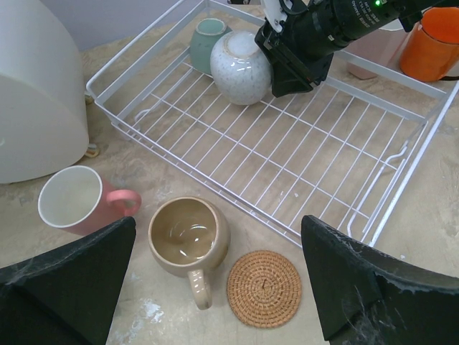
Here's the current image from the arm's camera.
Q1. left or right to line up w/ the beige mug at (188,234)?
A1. Left

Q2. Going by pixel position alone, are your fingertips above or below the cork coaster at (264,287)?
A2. Above

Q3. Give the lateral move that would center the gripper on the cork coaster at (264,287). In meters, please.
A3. 0.050 meters to the right

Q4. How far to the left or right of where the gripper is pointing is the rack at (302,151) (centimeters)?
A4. 12.3 centimeters to the right

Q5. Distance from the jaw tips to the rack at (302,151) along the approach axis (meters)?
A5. 0.253 meters

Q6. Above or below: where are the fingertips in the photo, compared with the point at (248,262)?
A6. Above

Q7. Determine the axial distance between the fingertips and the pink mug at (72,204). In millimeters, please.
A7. 147 millimeters

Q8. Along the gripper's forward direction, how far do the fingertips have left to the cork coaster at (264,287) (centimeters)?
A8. 5.7 centimeters

